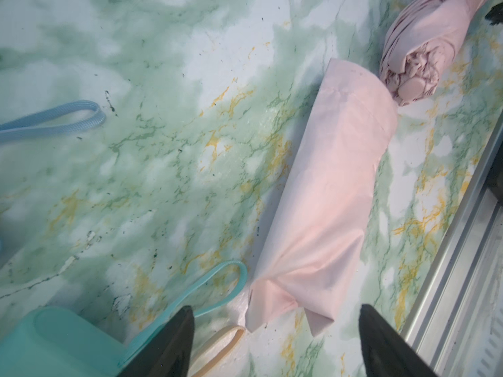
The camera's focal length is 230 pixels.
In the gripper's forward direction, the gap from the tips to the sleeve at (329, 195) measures 0.064m.
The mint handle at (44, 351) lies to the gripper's left.
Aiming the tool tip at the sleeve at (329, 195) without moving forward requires 0.036m to the right and 0.020m up.
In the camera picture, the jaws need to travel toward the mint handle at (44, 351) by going down.
